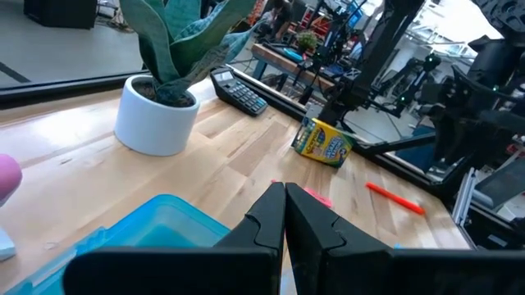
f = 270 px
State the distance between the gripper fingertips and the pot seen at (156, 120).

26.8 centimeters

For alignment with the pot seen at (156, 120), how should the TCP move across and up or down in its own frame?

left by 14.5 centimeters / down by 2.2 centimeters

